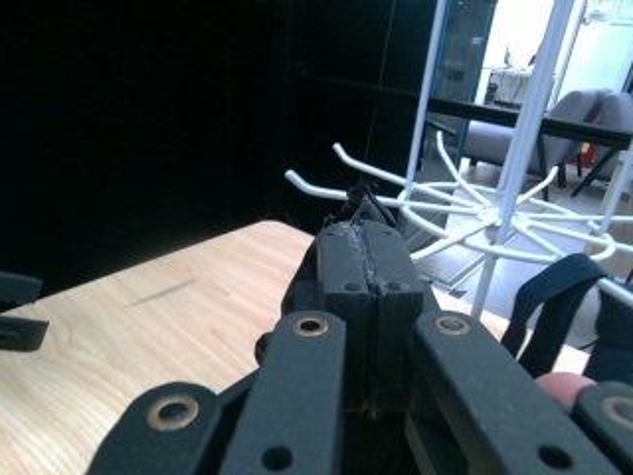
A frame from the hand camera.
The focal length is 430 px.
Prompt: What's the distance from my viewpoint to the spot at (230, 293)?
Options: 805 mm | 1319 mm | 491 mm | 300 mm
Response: 491 mm

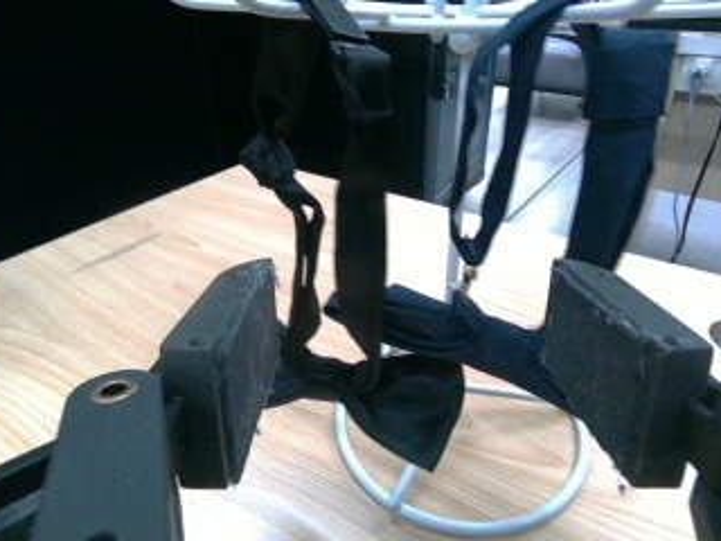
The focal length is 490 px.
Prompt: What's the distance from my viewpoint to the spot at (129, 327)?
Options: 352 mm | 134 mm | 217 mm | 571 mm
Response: 352 mm

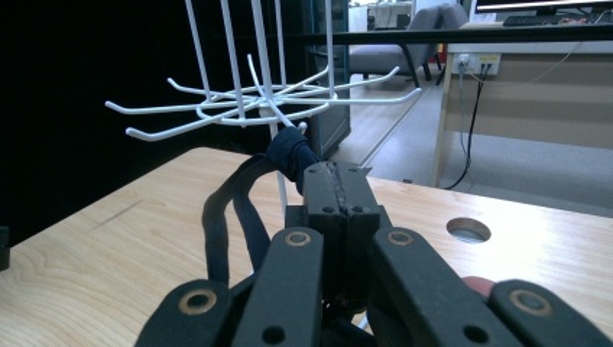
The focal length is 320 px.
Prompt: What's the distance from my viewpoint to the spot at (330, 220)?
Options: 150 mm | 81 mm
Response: 81 mm

